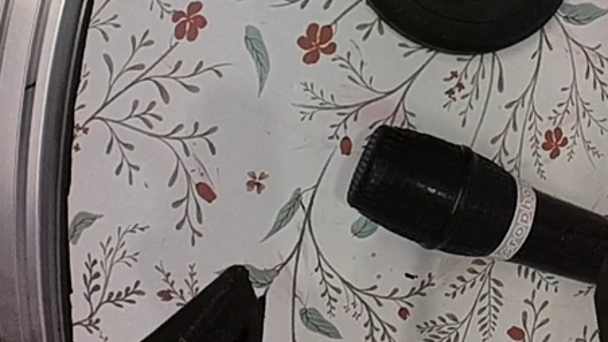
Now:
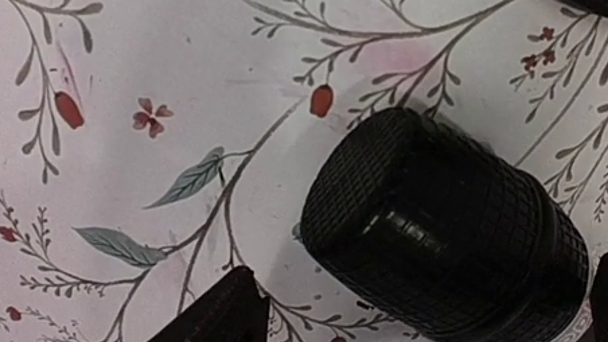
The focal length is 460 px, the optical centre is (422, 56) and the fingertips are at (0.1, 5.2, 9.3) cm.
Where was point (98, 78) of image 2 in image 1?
[222, 168]
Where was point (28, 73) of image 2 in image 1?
[176, 177]
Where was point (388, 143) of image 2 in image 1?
[372, 143]
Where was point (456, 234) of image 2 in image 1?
[409, 175]
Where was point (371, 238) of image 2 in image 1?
[369, 188]
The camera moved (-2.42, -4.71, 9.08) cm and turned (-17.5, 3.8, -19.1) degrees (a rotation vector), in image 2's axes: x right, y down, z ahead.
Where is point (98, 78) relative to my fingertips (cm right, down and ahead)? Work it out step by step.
In image 1: (222, 168)
Lens distortion: significant, but it mostly cancels in the depth
Corrected for the turn = (222, 168) rotated by (17.5, -3.8, 19.1) degrees = (183, -49)
Parallax in y = -49 − 78 = -127 px
Pixels from centre = -49 − 56 = -105 px
Depth = (focal length × move down − pixels from centre × move ahead) ÷ parallax = (460 × (-4.71) − (-105) × 9.08) ÷ (-127) = (-2166.6 − (-953.4)) ÷ (-127) = -1213.2 ÷ (-127) = 9.6 cm
Right of the camera ≈ -8.2 cm
Down from the camera ≈ 0.6 cm
From the fingertips = (right, down, depth) − fingertips = (-8.2, 0.6, 9.6) − (0.1, 5.2, 9.3) = (-8.3, -4.6, 0.3) cm
Between the fingers? no
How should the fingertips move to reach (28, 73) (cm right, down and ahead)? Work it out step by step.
In image 1: (176, 177)
Lens distortion: significant, but it mostly cancels in the depth
Corrected for the turn = (176, 177) rotated by (17.5, -3.8, 19.1) degrees = (133, -56)
Parallax in y = -56 − 73 = -129 px
Pixels from centre = -56 − 56 = -112 px
Depth = (focal length × move down − pixels from centre × move ahead) ÷ parallax = (460 × (-4.71) − (-112) × 9.08) ÷ (-129) = (-2166.6 − (-1016.96)) ÷ (-129) = -1149.64 ÷ (-129) = 8.9 cm
Right of the camera ≈ -10.3 cm
Down from the camera ≈ 0.4 cm
From the fingertips = (right, down, depth) − fingertips = (-10.3, 0.4, 8.9) − (0.1, 5.2, 9.3) = (-10.4, -4.8, -0.4) cm
Between the fingers? no
